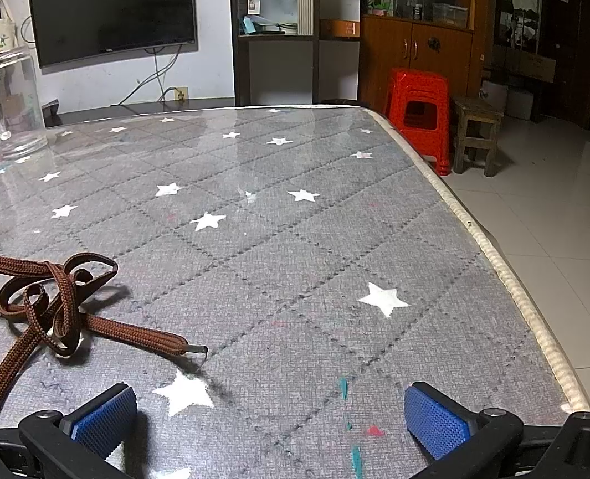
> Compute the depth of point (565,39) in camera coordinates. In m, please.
3.59 metres
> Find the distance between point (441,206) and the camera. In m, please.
0.31 metres
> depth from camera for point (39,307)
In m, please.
0.19 metres
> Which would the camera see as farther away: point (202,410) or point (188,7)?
point (188,7)
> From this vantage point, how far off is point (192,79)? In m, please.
2.33 metres
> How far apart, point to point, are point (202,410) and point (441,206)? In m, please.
0.24 metres
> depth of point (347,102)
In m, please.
2.18 metres
